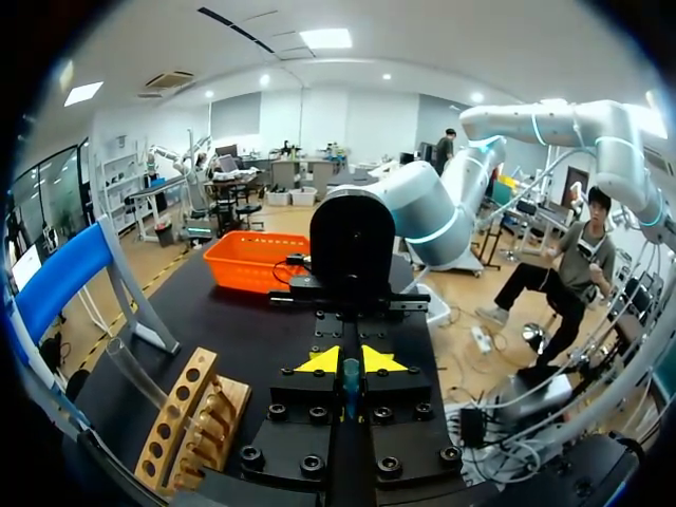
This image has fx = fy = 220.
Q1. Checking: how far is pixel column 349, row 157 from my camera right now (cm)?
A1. Around 462 cm.

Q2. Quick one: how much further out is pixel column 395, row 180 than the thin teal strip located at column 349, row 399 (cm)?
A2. It's 21 cm farther away.

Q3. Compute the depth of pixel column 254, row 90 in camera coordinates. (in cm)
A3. I'd say 370 cm.

